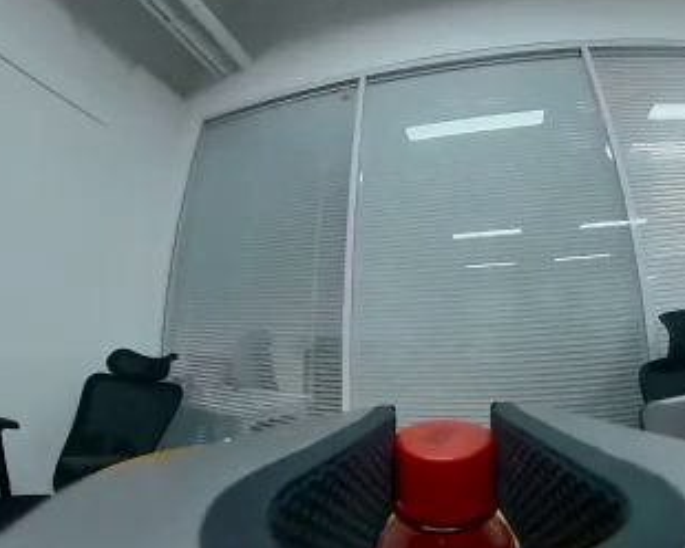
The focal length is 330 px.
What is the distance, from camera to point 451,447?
0.099 meters

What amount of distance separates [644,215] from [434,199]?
33.14 inches

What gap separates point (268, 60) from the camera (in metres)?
1.930

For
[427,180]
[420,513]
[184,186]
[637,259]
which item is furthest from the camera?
[184,186]

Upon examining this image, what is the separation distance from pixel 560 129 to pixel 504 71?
1.359ft

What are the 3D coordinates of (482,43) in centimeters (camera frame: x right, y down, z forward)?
(62.4, -115.0, 131.6)

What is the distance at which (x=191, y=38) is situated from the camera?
5.766ft

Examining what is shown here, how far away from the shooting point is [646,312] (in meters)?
0.833

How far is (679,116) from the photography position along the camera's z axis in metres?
0.843

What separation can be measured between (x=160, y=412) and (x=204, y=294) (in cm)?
59.4

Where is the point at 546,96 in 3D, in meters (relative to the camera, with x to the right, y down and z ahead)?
(0.850, -0.791, 1.141)

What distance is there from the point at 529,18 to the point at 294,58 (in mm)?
1352

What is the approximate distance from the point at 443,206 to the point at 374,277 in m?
0.394

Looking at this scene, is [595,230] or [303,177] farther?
[303,177]

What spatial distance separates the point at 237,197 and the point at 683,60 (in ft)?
7.790

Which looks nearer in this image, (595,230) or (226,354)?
(595,230)

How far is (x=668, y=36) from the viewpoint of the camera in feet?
2.888

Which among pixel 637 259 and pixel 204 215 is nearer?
pixel 637 259

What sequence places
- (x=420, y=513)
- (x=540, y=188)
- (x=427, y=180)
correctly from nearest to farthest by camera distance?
(x=420, y=513) < (x=540, y=188) < (x=427, y=180)

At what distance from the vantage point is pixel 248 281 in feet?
5.268

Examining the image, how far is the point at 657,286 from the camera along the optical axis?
0.830 meters

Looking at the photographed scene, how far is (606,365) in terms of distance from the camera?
0.882 meters

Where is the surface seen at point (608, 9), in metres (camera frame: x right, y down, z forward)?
(1.276, -1.403, 1.044)
